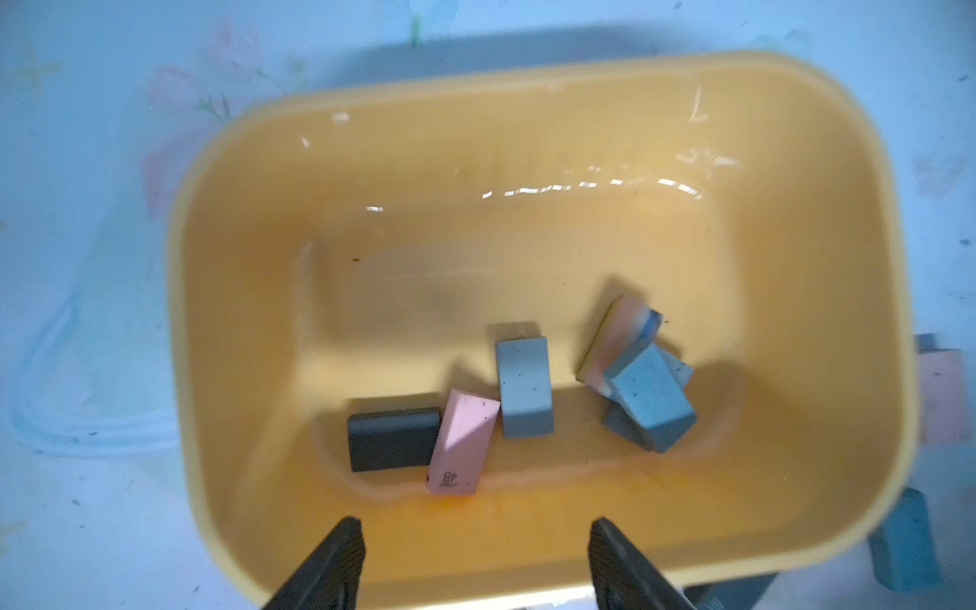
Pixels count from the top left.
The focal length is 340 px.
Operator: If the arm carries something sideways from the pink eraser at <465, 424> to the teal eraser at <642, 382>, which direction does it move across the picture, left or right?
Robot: right
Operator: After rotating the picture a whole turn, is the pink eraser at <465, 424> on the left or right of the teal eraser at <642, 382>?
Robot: left
